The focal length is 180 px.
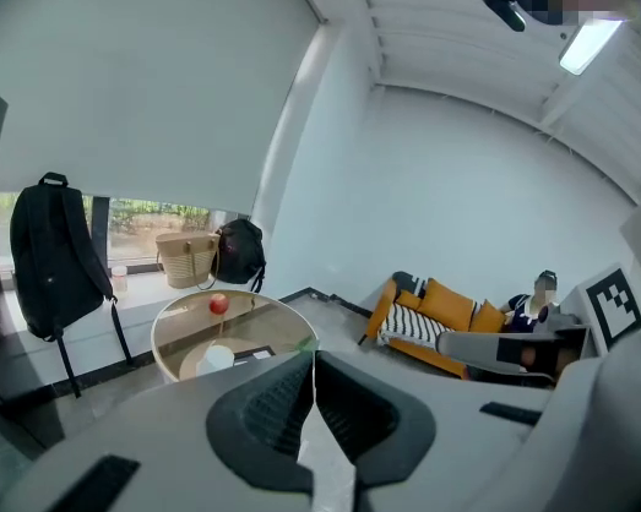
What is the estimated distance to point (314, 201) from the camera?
1576 millimetres

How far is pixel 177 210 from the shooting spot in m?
0.868

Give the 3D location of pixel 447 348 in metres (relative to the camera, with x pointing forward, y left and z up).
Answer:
(0.129, -0.107, -0.076)

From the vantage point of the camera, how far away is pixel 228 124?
851 millimetres

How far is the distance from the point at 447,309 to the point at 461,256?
0.586 metres

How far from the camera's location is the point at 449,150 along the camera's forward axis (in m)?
1.626

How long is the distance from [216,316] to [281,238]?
2.650 feet

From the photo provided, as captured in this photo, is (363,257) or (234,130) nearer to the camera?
(234,130)

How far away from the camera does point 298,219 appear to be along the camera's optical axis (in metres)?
1.466

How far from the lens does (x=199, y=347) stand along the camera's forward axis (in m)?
0.473

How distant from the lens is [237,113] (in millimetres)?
861

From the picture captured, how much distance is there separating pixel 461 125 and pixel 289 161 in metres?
1.957

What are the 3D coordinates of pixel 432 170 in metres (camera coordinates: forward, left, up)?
(1.720, -1.177, 0.899)

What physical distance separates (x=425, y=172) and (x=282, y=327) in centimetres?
201.5

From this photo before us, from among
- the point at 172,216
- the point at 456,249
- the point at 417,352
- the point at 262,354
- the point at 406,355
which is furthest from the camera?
the point at 456,249

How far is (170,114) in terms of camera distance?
22.51 inches

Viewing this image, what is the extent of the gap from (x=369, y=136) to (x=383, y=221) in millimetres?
1004

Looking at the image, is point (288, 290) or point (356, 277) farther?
point (356, 277)

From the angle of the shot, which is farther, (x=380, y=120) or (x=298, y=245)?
(x=380, y=120)

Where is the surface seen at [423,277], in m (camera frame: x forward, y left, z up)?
(1.834, -1.092, -0.222)

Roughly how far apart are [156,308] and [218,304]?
357 mm

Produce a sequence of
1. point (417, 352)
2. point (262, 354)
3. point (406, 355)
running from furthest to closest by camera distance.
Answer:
point (406, 355)
point (417, 352)
point (262, 354)

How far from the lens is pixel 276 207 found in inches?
48.00
